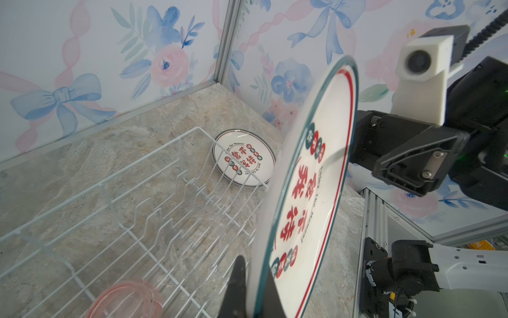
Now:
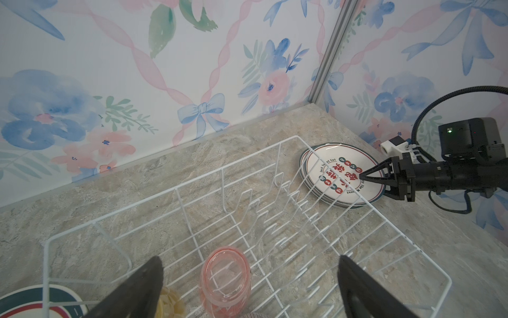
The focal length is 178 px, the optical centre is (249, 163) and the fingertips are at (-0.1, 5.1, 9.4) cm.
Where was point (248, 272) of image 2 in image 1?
[153, 294]
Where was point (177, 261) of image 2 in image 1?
[55, 316]
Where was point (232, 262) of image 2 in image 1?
[134, 292]
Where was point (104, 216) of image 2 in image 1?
out of view
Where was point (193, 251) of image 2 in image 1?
[78, 293]
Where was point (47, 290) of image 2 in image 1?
out of view
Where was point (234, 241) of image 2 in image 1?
[137, 260]
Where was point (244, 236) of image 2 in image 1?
[150, 250]
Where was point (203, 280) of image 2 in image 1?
out of view
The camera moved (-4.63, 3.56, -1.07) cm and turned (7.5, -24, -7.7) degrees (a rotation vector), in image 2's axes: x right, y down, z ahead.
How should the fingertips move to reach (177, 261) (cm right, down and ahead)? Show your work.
Match in image 1: (55, 316)
Lens distortion: small
Without the rotation = (55, 316) rotated by (-7.5, 24, 7.7) degrees = (147, 287)
Shift in x = 147 − 177 = -30 px
Pixels from centre = 147 − 249 = -102 px
Depth = (focal length × move right − pixels from centre × move ahead) ÷ shift = (178 × (-4.63) − (-102) × (-1.07)) ÷ (-30) = (-824.14 − 109.14) ÷ (-30) = -933.28 ÷ (-30) = 31.1 cm
Right of the camera ≈ -12.7 cm
Down from the camera ≈ 16.1 cm
From the fingertips = (right, down, depth) − fingertips = (-12.7, 16.1, 31.1) − (-0.1, 5.1, 9.4) = (-12.6, 11.0, 21.7) cm
If I closed now, would that point be between the fingertips? no
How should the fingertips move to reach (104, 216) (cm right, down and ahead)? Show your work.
Match in image 1: out of view, so can't triangulate
Depth by eye ≈ 24.4 cm
Right of the camera ≈ -20.0 cm
Down from the camera ≈ 6.8 cm
From the fingertips = (right, down, depth) − fingertips = (-20.0, 6.8, 24.4) − (-0.1, 5.1, 9.4) = (-19.9, 1.7, 15.0) cm
If I closed now, would that point be between the fingertips? no
